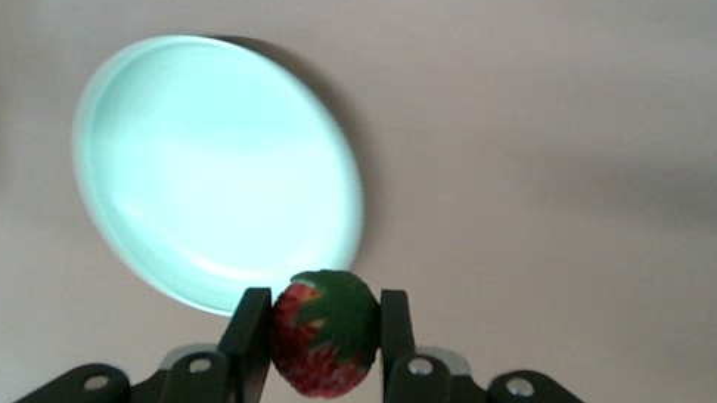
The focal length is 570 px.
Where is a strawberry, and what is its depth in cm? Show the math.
Pixel: (323, 324)
Opposite edges: (324, 270), (324, 396)
Span in pixels = 396 - 270 = 126 px
True span ≈ 3.0 cm
Depth = focal length × true span / span in pixels = 570 × 3.0 / 126 = 13.6 cm
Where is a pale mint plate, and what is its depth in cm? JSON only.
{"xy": [219, 183], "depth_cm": 39.2}
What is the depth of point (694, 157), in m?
0.31
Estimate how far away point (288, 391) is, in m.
0.45
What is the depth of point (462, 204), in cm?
35.3
